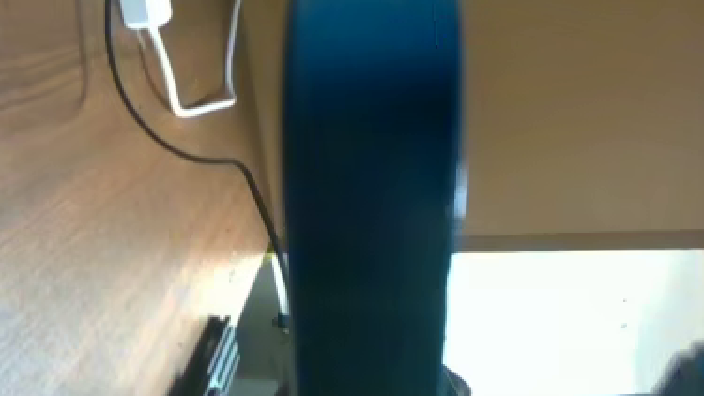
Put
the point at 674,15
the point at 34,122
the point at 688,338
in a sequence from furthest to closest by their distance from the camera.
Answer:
the point at 688,338 > the point at 674,15 > the point at 34,122

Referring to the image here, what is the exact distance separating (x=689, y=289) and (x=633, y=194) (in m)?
2.042

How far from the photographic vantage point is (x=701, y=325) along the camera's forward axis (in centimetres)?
265.9

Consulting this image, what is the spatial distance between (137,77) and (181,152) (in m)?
0.108

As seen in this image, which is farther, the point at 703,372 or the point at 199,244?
the point at 199,244

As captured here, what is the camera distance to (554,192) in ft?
3.064

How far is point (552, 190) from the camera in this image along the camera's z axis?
933 millimetres

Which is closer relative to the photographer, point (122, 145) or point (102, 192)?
point (102, 192)

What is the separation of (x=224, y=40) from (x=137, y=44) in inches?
10.45

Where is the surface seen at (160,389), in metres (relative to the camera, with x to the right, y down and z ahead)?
(-0.170, 0.169, 0.565)

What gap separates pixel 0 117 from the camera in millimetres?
363

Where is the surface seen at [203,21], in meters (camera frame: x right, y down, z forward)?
(-0.177, -0.211, 0.722)

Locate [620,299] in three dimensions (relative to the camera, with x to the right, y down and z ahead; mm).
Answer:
(1189, 448, 2683)

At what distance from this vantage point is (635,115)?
34.08 inches

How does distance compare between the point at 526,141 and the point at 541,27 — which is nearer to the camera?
the point at 541,27

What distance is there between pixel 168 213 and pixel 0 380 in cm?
25.7

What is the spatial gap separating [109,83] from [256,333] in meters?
0.477

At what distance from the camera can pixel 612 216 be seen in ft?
3.072

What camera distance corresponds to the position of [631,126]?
0.873 m

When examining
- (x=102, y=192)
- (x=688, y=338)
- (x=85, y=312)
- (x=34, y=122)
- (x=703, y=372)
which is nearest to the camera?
(x=703, y=372)

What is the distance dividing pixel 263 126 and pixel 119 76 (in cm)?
46.9

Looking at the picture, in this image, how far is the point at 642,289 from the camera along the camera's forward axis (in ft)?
8.686

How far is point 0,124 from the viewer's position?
1.191 feet
